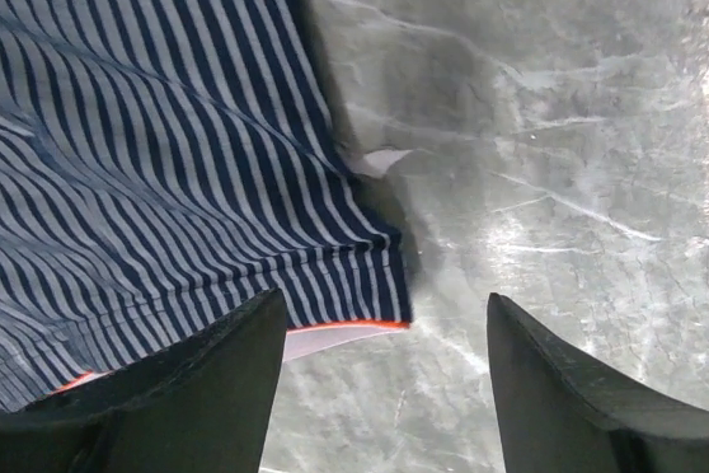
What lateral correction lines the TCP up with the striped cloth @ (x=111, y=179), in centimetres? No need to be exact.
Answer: Left: 10 centimetres
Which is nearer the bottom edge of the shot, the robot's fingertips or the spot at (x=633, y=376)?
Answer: The spot at (x=633, y=376)
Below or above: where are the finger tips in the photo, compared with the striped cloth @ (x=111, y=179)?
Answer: Below
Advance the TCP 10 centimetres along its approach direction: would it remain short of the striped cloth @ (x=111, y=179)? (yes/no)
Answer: No
